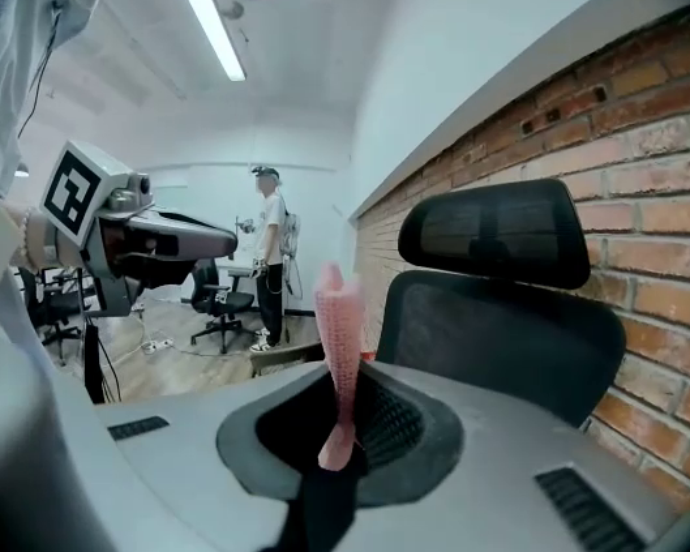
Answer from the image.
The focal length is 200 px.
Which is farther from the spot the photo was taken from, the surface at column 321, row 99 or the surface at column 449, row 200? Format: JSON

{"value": "surface at column 321, row 99"}

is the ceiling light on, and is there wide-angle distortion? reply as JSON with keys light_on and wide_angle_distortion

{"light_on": true, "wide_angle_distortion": true}

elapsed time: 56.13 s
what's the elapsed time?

56.13 s

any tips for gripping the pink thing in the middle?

Grip gently around the middle

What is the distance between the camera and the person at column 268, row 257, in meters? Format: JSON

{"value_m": 1.83}

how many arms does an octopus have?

Eight arms

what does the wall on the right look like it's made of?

It looks like it's made of brick.

